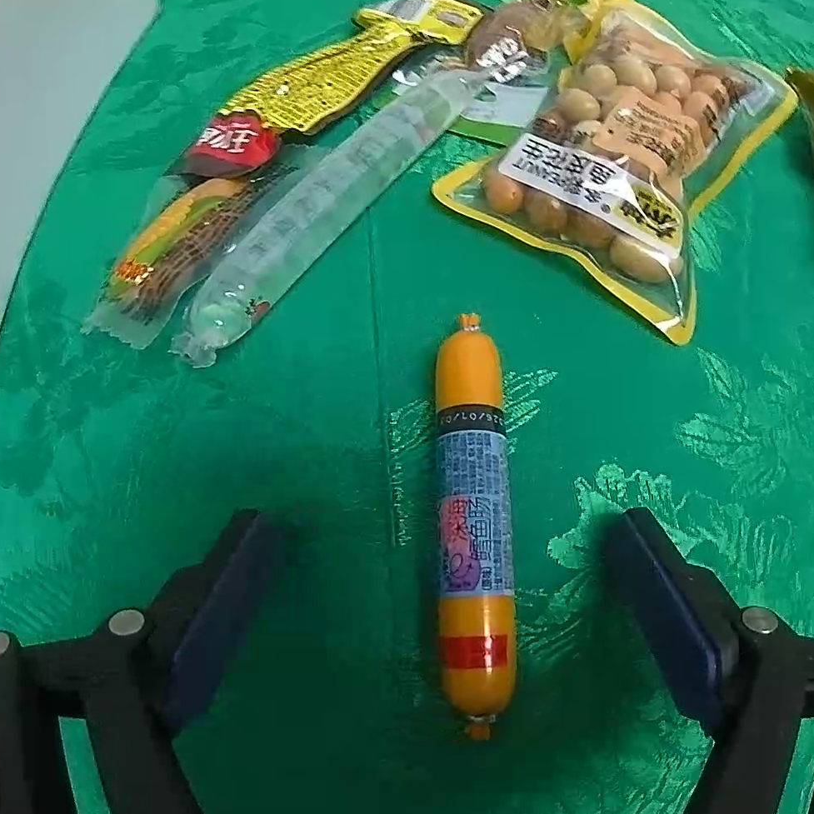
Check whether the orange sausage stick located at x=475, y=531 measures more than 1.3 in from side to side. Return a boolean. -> False
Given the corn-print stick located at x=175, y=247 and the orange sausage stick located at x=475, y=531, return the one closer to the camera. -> The orange sausage stick
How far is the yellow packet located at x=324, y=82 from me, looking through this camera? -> Roughly 7.2 in
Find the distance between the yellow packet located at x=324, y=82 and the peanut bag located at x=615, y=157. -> Roughly 4.8 in
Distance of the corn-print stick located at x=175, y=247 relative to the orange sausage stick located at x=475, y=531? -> Roughly 4.5 in
